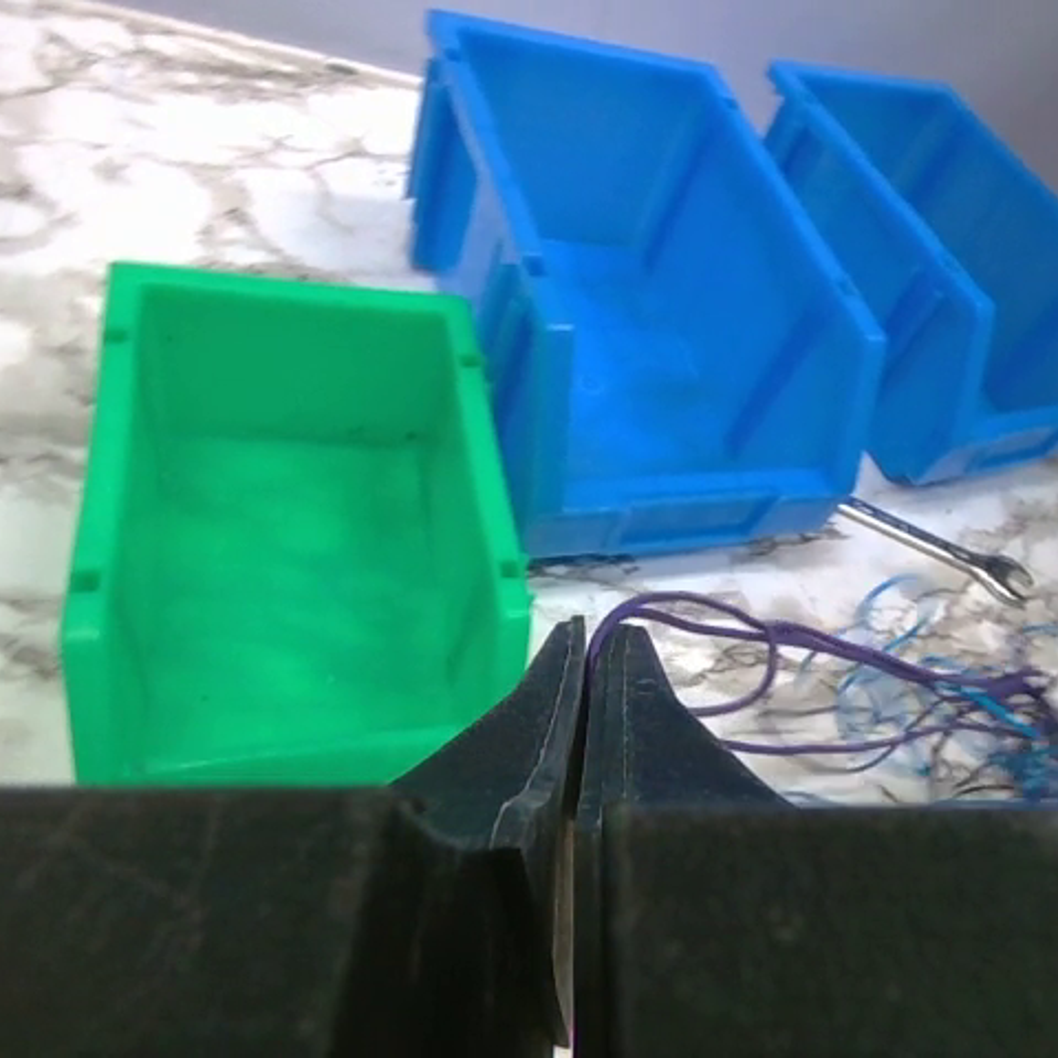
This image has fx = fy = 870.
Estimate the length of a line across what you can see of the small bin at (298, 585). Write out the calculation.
Actual size ≈ 12.1 cm
Edge pixels: (80, 520), (523, 564)
Apparent size = √((523 - 80)² + (564 - 520)²) = 445 px
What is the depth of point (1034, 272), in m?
0.518
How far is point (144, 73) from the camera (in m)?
0.461
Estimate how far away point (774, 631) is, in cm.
39.2
